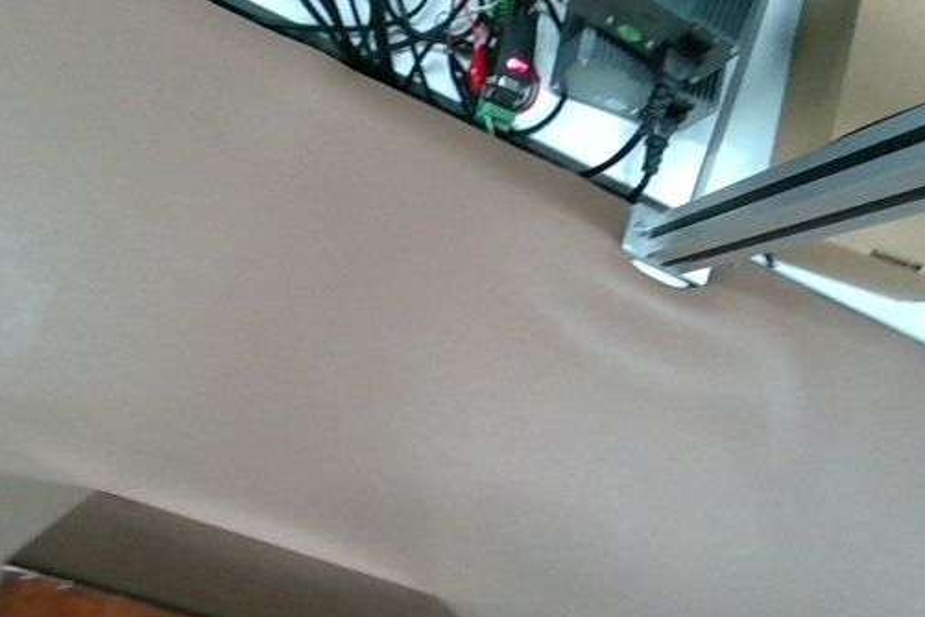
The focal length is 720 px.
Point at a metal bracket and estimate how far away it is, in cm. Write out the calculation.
Location: (798, 191)
Endpoints: (797, 157), (824, 238)
Apparent size = √((824 − 797)² + (238 − 157)²) = 85 px
Actual size ≈ 5.1 cm
Depth = focal length × actual size ÷ apparent size = 720 × 5.1 ÷ 85 = 43.2 cm
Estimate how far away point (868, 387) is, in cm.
63.1
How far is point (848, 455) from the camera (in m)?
0.626
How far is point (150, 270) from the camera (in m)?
0.500
